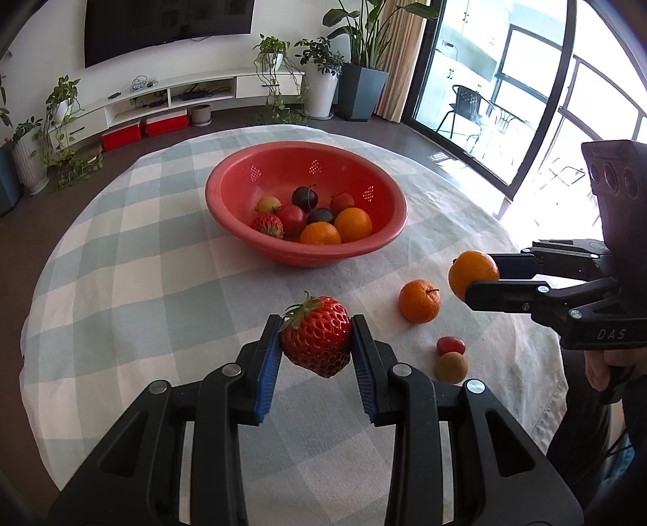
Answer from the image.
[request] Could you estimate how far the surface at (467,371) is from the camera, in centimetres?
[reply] 18.0 centimetres.
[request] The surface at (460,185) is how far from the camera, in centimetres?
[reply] 152.8 centimetres.
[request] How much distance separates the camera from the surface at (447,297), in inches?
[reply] 9.2 inches.
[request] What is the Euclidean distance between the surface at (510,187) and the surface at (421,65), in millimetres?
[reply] 1512 millimetres.
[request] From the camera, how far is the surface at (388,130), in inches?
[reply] 79.6 inches.
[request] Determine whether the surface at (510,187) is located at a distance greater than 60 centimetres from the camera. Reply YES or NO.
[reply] YES.
